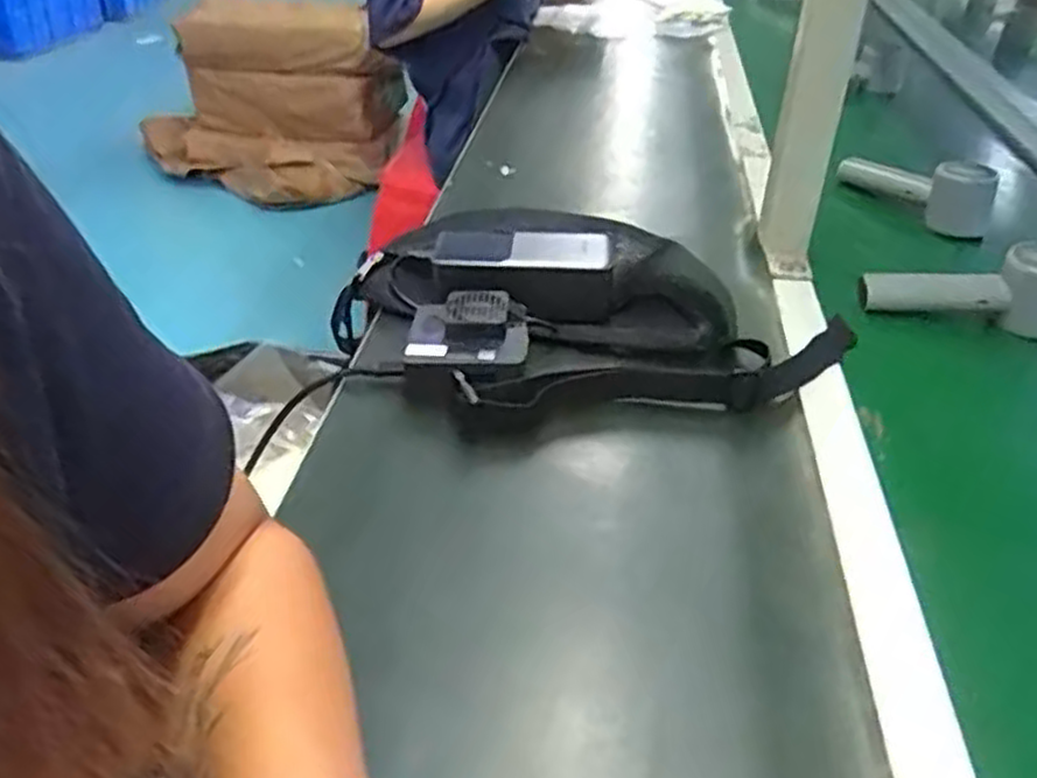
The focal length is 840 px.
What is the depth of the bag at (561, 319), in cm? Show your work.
Endpoints: (331, 329), (852, 329)
Actual span ≈ 37.7 cm
Apparent span = 852 − 331 = 521 px
Distance from the camera = focal length × actual span / apparent span = 840 × 37.7 / 521 = 60.8 cm
